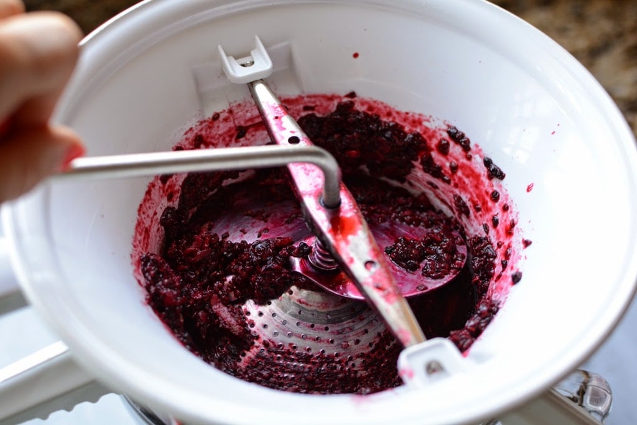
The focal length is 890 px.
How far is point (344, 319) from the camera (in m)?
0.39
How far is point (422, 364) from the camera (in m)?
0.29
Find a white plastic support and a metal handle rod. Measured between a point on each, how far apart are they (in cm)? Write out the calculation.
White plastic support: at (430, 362), depth ≈ 29.8 cm
Metal handle rod: at (208, 162), depth ≈ 28.6 cm
Gap across the image ≈ 9.9 cm
Depth gap = 29.8 − 28.6 = 1.2 cm
Total distance = √(gap across the image² + depth gap²) = √(9.9² + 1.2²) = 10.0 cm
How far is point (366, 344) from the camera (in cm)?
38.4
